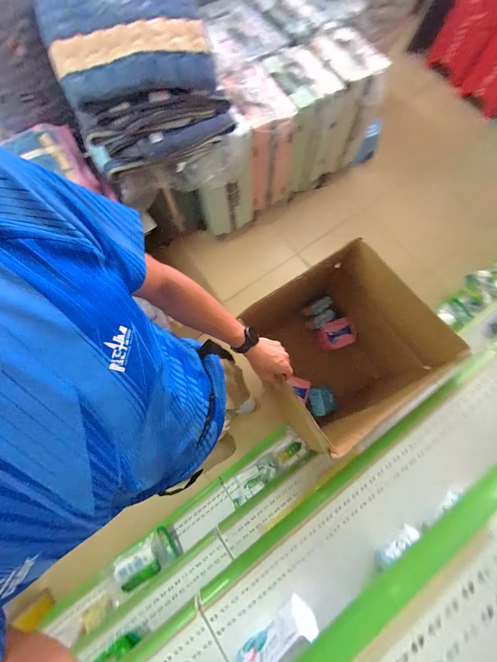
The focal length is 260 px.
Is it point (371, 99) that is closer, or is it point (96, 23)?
point (96, 23)

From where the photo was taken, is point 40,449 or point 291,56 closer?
point 40,449

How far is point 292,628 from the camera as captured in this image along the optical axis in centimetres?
49.4

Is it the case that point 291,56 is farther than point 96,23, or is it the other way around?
point 291,56

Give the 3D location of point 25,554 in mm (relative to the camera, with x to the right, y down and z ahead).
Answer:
(-173, 171, 209)

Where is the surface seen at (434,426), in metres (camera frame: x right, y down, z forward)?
(0.441, 0.224, 0.642)

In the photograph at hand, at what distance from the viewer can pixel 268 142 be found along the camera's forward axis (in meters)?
1.260

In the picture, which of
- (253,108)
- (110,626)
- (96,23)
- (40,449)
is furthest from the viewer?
(253,108)

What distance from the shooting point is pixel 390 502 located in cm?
59.3

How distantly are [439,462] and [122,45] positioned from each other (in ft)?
5.140

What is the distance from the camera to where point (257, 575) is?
0.561 metres

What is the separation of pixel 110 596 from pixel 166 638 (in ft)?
2.752

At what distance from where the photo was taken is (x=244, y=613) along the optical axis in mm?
541

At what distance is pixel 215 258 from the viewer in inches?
81.79

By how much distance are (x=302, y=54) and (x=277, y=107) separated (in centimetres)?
33.3

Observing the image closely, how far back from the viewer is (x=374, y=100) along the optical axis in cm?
131.2

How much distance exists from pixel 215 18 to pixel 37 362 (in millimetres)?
2253

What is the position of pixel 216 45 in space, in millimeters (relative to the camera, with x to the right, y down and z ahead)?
(-176, -1554, 1363)

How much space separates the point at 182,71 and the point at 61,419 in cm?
122.7

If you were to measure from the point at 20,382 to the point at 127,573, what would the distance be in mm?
1350

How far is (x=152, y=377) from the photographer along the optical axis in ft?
0.995

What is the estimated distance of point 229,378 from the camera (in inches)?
25.49

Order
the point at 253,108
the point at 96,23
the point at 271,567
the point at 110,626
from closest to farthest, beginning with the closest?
the point at 271,567
the point at 110,626
the point at 96,23
the point at 253,108
